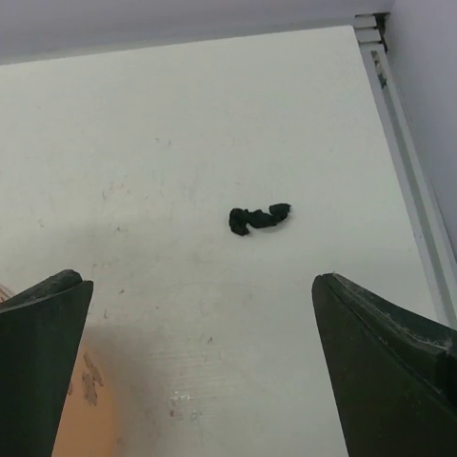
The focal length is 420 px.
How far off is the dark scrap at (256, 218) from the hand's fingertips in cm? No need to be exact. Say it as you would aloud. Thirty centimetres
